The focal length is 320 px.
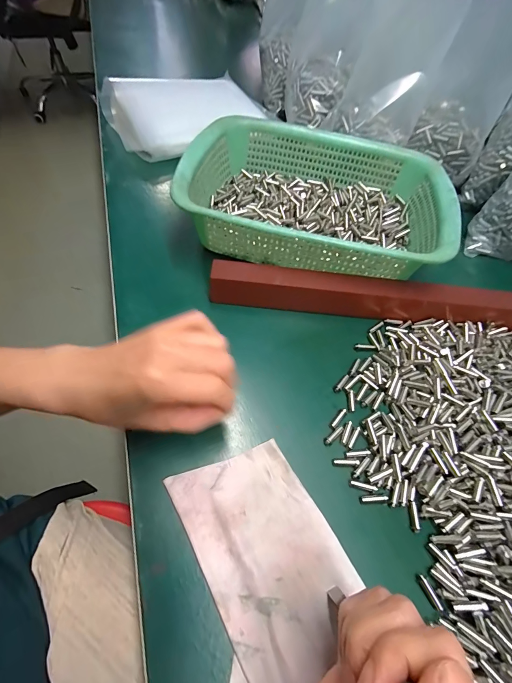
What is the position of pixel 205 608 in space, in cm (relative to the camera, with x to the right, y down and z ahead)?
(-3.2, 17.0, 20.4)

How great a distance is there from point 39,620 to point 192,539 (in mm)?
185

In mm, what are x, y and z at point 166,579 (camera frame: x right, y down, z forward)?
(-58, 156, 210)

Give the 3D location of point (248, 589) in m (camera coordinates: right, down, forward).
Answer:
(-0.005, 0.162, 0.210)

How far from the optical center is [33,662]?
0.263 metres

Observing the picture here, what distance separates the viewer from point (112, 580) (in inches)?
12.03

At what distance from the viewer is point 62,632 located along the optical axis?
0.913 ft

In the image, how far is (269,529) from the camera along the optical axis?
0.751ft

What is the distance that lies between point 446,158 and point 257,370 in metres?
0.400

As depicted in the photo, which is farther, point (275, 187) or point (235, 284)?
point (275, 187)

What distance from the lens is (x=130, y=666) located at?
0.875 ft

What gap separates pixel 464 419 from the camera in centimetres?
28.0

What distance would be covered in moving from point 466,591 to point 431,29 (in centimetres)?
53.6

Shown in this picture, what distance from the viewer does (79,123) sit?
6.440 ft

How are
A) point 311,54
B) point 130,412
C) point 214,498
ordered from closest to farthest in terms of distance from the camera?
point 130,412, point 214,498, point 311,54

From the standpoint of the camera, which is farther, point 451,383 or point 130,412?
point 451,383

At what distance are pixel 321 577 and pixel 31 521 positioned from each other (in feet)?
0.976

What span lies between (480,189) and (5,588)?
71.4 cm

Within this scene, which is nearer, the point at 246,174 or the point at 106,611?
the point at 106,611

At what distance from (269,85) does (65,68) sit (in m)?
2.165

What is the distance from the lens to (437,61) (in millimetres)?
382

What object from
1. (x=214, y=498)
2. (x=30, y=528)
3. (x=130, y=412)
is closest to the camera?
(x=130, y=412)

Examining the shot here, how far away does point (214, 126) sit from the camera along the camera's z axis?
0.403 m
